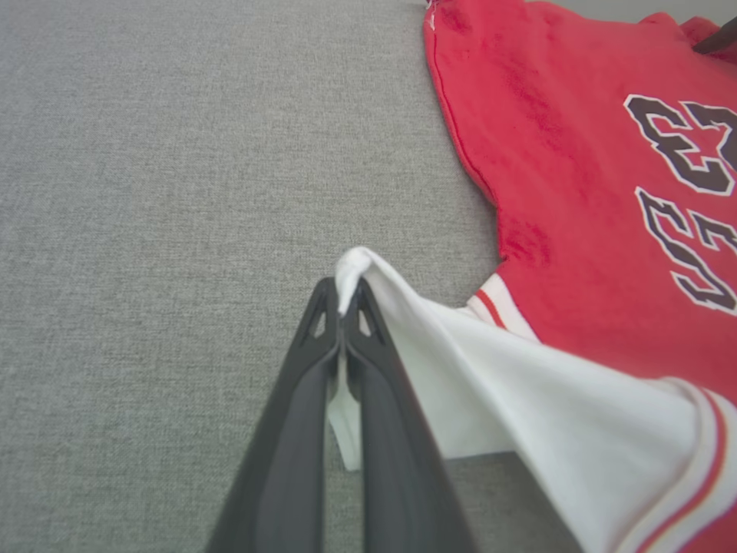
<question>Give me the range from the camera to pixel x=352, y=514.</question>
<answer>about 119 millimetres</answer>
<question>Pixel x=165, y=134 — depth?</question>
<answer>about 176 millimetres</answer>
<question>Can you tell how far pixel x=712, y=285 is from the camera?</question>
<answer>about 178 millimetres</answer>
<question>Find the distance between pixel x=454, y=98 and the camera.</question>
<answer>about 217 millimetres</answer>
<question>please estimate depth for pixel x=706, y=299</question>
<answer>about 172 millimetres</answer>
<question>What is the distance between the camera and pixel x=40, y=177?</question>
<answer>about 154 millimetres</answer>
<question>What is the Euclidean distance between pixel x=165, y=134 and pixel x=352, y=514?</question>
<answer>about 185 millimetres</answer>
<question>Give the depth of pixel x=74, y=71 relative to the camera.</question>
<answer>about 192 millimetres</answer>
